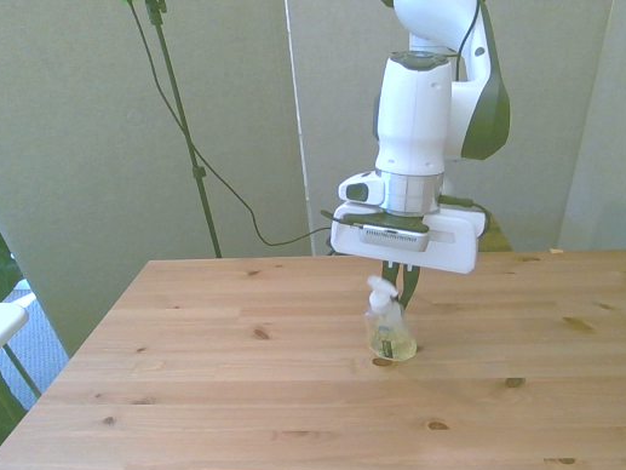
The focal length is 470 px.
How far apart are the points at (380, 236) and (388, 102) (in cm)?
17.0
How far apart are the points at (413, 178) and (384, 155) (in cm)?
4.6
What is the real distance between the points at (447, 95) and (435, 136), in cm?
4.6
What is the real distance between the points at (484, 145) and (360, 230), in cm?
19.6
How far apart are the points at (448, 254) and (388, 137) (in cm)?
16.6
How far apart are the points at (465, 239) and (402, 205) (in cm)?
9.1
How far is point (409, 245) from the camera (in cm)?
62.3
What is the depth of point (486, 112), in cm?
59.7
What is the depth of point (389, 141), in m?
0.556
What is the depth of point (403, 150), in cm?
55.3
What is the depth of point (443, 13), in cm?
68.1
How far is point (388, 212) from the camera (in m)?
0.605
